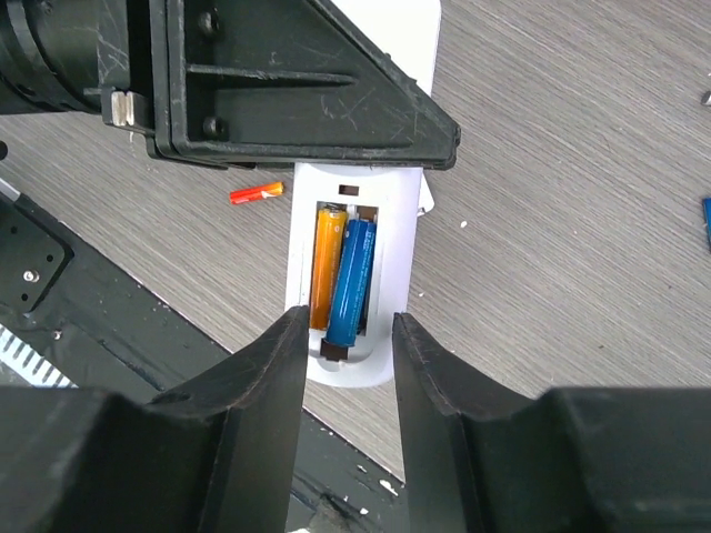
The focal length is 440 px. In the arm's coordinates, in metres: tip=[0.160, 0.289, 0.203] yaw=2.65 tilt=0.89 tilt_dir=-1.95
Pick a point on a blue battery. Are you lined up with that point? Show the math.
Blue battery: pixel (359, 247)
Spot straight below the gripper: (348, 318)
Gap right in the picture ≈ 0.004 m
Gap up in the picture ≈ 0.025 m
Picture right, in the arm's axes = (cos(yaw), sin(yaw)) = (cos(2.65), sin(2.65)) = (-0.882, 0.472)
Picture up, in the arm's axes = (-sin(yaw), cos(yaw)) = (-0.472, -0.882)
Move = gap right × picture right + gap up × picture up = 0.004 × (-0.882, 0.472) + 0.025 × (-0.472, -0.882) = (-0.015, -0.020) m
New position = tip + move = (0.160, 0.289) + (-0.015, -0.020) = (0.145, 0.269) m
Distance to move = √((-0.015)² + (-0.020)²) = 0.025 m
Lined up (within 0.02 m)? 0.025 ≥ 0.02, so no
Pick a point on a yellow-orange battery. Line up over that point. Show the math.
Yellow-orange battery: pixel (331, 219)
Spot straight below the gripper: (348, 318)
Gap right in the picture ≈ -0.005 m
Gap up in the picture ≈ 0.033 m
Picture right, in the arm's axes = (cos(yaw), sin(yaw)) = (cos(2.65), sin(2.65)) = (-0.882, 0.472)
Picture up, in the arm's axes = (-sin(yaw), cos(yaw)) = (-0.472, -0.882)
Move = gap right × picture right + gap up × picture up = -0.005 × (-0.882, 0.472) + 0.033 × (-0.472, -0.882) = (-0.011, -0.031) m
New position = tip + move = (0.160, 0.289) + (-0.011, -0.031) = (0.149, 0.258) m
Distance to move = √((-0.011)² + (-0.031)²) = 0.033 m
Lined up before moving (within 0.02 m)? 0.033 ≥ 0.02, so no
